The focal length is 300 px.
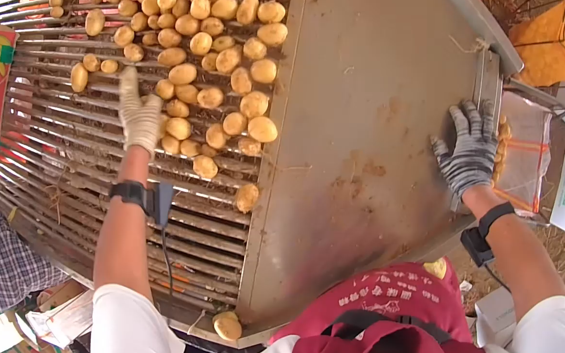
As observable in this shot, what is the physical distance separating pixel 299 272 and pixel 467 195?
325mm

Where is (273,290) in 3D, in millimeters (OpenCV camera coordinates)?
(-16, 224, 546)

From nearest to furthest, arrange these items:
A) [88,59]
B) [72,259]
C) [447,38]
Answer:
[447,38]
[88,59]
[72,259]

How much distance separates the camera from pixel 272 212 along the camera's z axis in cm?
51.3

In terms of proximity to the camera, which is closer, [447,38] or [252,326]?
[447,38]

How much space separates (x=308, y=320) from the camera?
1.382 ft

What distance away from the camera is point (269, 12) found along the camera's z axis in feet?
1.381

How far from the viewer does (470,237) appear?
1.281 ft

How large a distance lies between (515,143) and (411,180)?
0.479 metres

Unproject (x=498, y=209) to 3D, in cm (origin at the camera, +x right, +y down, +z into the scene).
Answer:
(30.5, 6.0, 33.7)

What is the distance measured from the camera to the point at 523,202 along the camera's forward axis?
0.553 metres

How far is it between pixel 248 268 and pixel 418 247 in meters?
0.319

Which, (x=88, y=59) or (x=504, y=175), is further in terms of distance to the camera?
(x=504, y=175)

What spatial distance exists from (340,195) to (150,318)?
0.354 meters

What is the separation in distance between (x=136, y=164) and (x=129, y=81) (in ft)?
0.494

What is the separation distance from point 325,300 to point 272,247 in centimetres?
14.2

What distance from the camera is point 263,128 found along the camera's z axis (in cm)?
45.4

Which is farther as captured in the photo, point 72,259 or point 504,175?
point 504,175

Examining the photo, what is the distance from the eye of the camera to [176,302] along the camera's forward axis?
0.586 metres

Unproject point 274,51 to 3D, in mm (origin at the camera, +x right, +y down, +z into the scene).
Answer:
(-13, -206, 460)

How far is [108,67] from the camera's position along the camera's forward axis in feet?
1.593

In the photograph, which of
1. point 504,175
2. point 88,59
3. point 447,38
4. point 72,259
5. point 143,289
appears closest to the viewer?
point 143,289

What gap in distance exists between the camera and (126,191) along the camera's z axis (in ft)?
1.258
